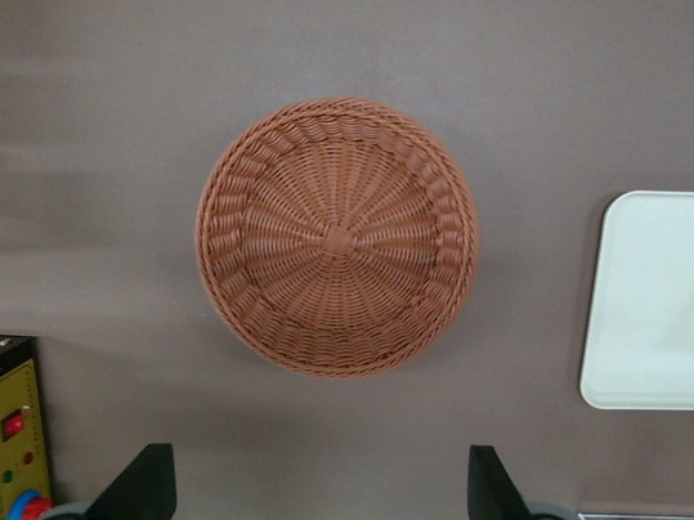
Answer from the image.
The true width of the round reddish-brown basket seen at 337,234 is 290 mm.
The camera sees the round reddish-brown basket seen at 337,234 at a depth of 558 mm.
